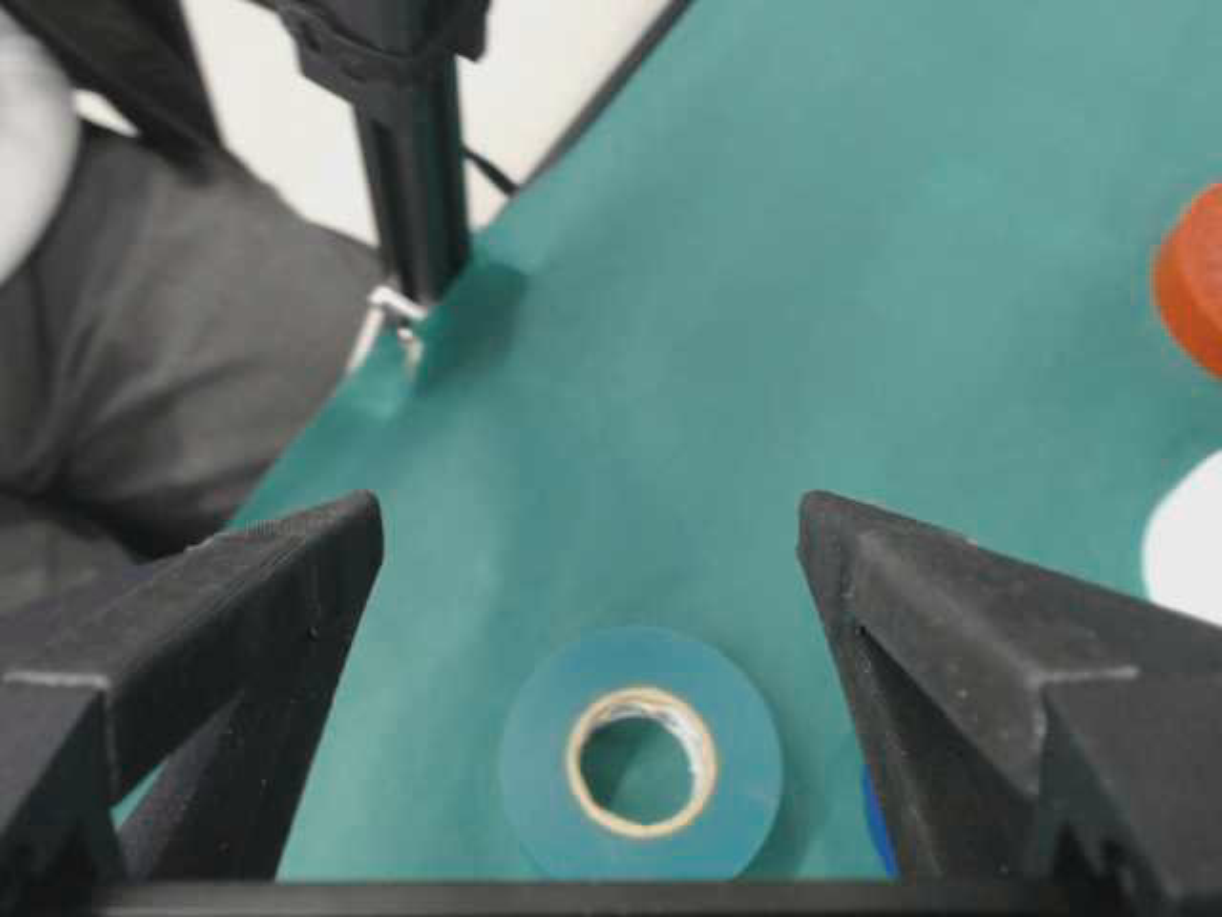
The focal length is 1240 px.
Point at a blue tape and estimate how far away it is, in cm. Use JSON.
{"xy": [604, 663], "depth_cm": 31.6}
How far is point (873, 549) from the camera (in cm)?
12.4
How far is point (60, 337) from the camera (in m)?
0.544
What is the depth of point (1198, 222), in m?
0.383
